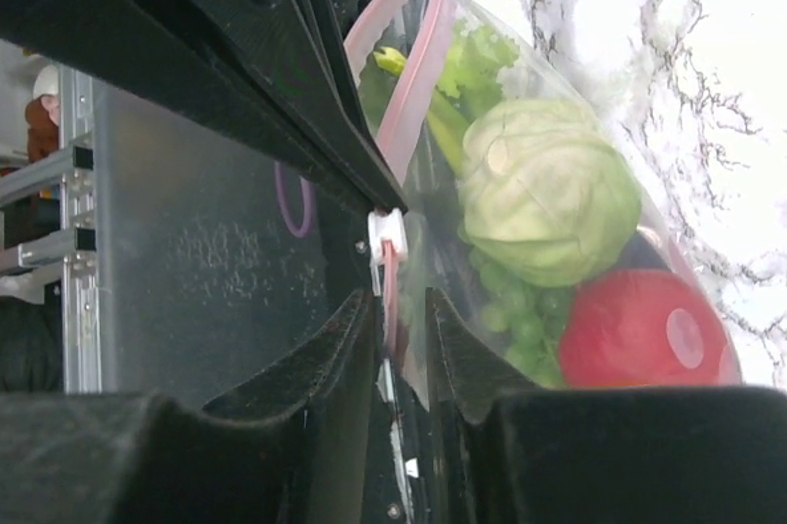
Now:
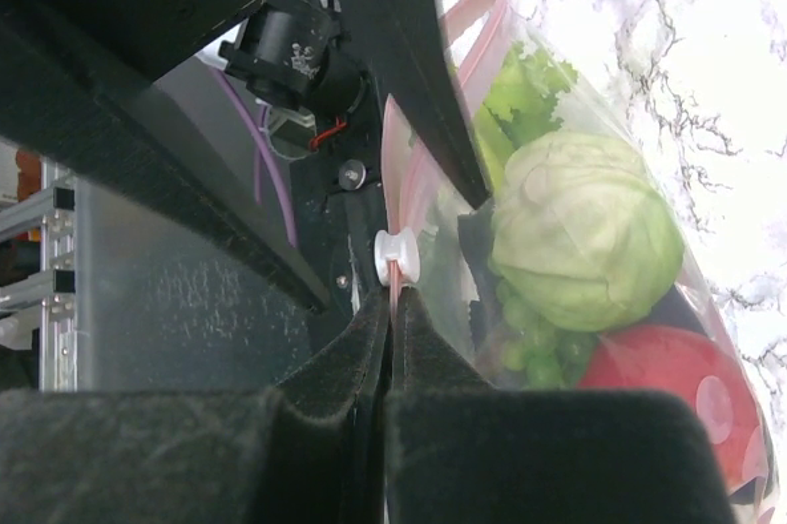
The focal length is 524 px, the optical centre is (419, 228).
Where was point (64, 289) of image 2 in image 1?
[85, 247]
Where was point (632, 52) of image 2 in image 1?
[657, 27]
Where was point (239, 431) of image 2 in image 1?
on the gripper
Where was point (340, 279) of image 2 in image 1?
[359, 245]
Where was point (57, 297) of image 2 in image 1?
[79, 254]
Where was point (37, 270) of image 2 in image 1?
[58, 228]
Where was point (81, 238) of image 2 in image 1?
[101, 198]
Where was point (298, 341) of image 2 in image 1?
[317, 302]
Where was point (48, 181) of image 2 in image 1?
[66, 140]
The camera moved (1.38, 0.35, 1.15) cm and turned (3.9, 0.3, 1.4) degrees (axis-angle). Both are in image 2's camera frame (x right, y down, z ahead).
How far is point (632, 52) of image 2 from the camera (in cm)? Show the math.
Same point in image 1: (657, 27)
Lens distortion: small
With the camera's turn undone = (657, 27) rotated by (-3.9, -0.3, -1.4) degrees = (644, 62)
Shift in x = 644 - 632 = 12 px
Pixels from centre = 644 - 419 = 225 px
Depth = (focal length * move right - pixels from centre * move ahead) / shift = (524 * 1.38 - 225 * 1.15) / 12 = (723.12 - 258.75) / 12 = 464.37 / 12 = 38.7 cm
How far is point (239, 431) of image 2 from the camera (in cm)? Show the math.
Same point in image 1: it moves with the camera, so can't triangulate
Depth by eye ≈ 3.3 cm
